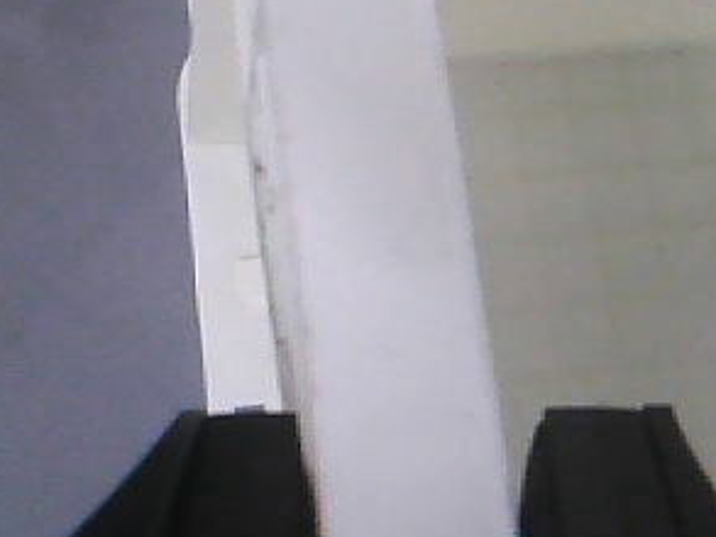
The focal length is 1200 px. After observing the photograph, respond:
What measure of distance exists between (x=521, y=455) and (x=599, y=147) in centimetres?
9.8

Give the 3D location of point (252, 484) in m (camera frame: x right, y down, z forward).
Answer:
(-0.008, 0.017, 0.098)

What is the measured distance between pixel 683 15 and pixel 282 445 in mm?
276

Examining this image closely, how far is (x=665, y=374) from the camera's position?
0.332 metres

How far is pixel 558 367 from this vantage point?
0.332 m

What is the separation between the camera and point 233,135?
1.057ft

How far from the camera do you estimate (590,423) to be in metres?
0.101

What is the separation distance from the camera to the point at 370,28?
0.353ft

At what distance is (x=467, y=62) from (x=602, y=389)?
106 mm

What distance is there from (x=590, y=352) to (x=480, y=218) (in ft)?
0.162

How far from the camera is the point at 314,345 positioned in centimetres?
9.6

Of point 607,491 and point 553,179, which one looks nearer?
point 607,491

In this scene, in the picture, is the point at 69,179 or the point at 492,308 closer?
the point at 492,308

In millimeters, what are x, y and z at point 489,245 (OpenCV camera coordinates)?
(38, -7, 343)

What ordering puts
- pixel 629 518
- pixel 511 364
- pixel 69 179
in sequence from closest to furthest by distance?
pixel 629 518 < pixel 511 364 < pixel 69 179

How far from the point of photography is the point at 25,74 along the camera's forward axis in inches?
46.56

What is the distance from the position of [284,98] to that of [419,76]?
0.039ft

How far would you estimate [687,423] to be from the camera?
0.326 metres

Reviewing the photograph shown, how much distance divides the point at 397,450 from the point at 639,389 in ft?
0.813

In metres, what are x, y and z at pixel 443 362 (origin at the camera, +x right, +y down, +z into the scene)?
(0.007, 0.007, 0.096)

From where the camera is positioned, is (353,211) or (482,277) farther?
(482,277)

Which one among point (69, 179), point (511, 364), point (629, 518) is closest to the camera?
point (629, 518)

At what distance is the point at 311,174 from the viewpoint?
0.335 feet
